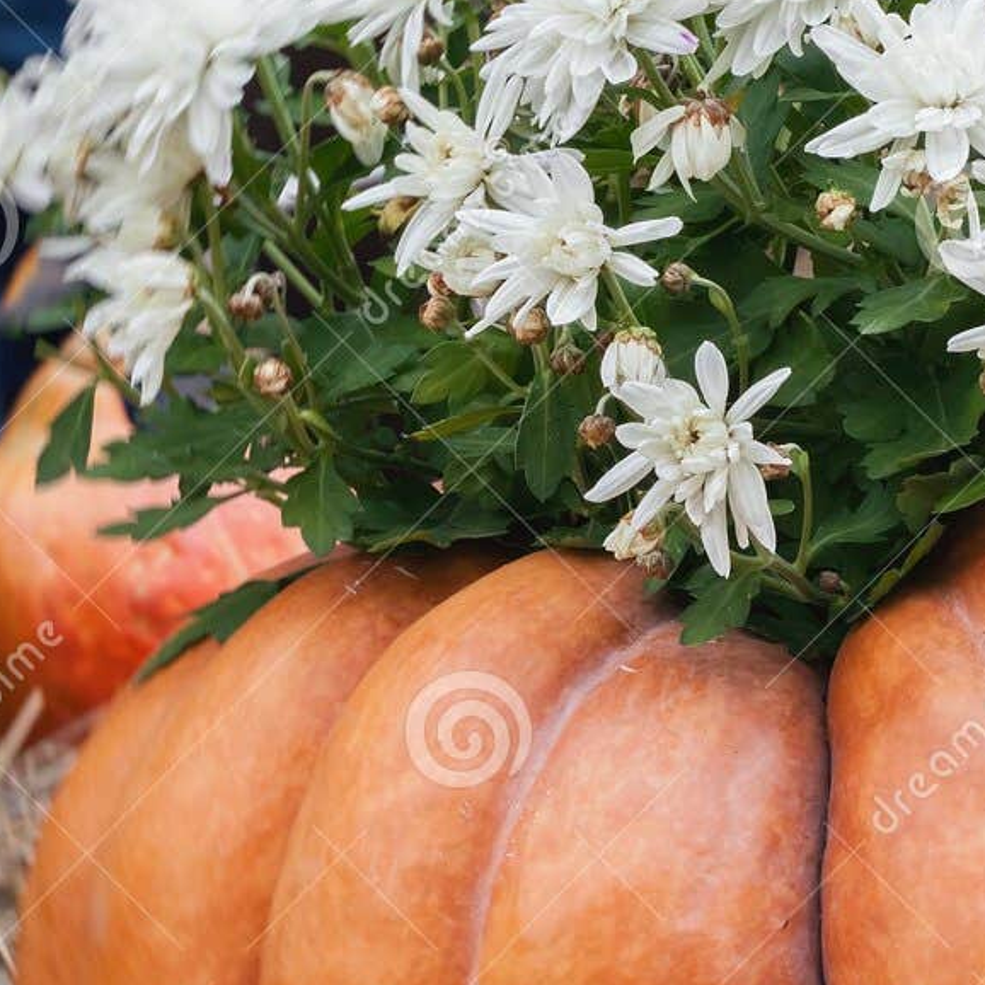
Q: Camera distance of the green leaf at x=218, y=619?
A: 69.6 centimetres
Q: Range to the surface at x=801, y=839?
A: 58.6 centimetres
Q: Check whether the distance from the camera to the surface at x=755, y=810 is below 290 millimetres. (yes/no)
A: no
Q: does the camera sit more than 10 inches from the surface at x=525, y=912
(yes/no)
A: yes
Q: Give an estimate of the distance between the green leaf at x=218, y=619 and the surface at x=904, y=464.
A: 18.4 centimetres
